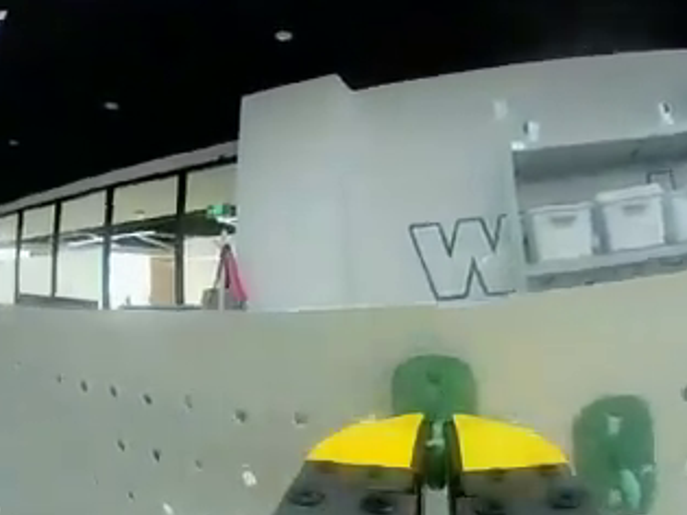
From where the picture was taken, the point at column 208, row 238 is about 3.9 meters away.
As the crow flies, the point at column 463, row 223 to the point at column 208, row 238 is 2.3 meters.
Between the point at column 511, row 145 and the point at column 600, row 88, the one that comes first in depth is the point at column 511, row 145.
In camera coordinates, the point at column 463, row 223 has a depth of 2.5 meters.
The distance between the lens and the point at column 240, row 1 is 2.2 meters.
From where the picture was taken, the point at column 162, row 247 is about 4.1 meters away.
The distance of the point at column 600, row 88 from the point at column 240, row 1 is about 2.2 meters.
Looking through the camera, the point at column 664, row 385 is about 0.1 meters away.
